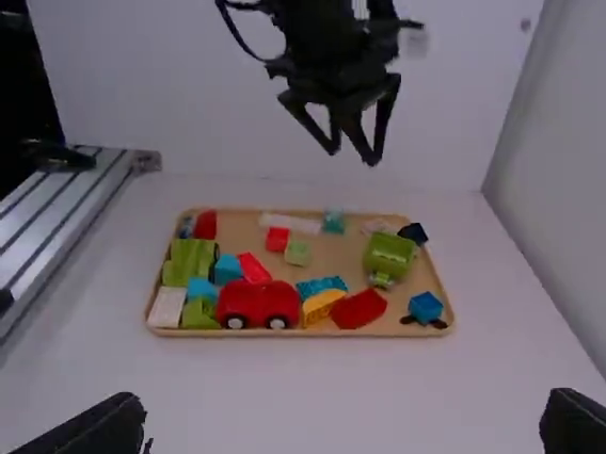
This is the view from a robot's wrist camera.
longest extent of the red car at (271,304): 95mm.
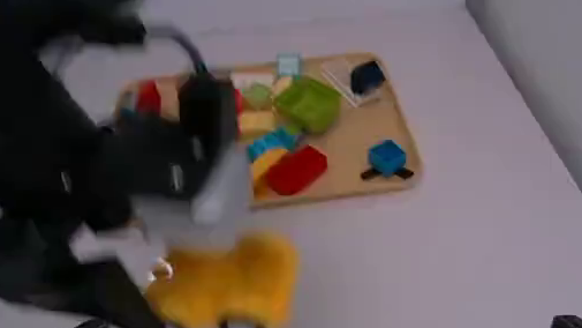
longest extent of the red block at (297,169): 68mm.
